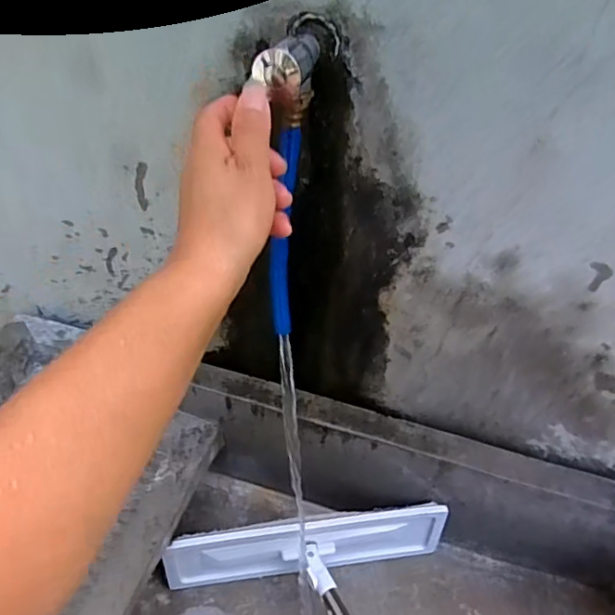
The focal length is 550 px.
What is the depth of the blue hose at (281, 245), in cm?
46.1
